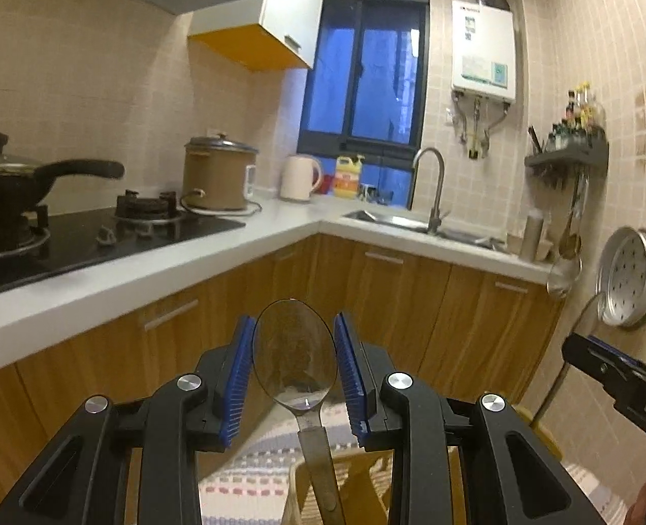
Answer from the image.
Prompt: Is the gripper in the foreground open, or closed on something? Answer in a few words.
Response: Closed on an object

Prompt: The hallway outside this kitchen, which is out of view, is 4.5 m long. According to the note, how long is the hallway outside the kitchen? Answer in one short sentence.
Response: The hallway is 4.5 m long.

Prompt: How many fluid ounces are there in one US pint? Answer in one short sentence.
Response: One US pint is 16 US fluid ounces.

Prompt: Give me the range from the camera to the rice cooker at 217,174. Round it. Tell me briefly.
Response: Approximately 0.96 m.

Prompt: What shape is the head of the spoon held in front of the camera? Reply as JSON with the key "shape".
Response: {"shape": "oval"}

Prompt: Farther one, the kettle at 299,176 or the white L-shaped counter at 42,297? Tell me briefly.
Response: Looks like the kettle.

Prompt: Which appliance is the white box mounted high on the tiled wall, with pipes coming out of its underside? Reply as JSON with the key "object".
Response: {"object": "water heater"}

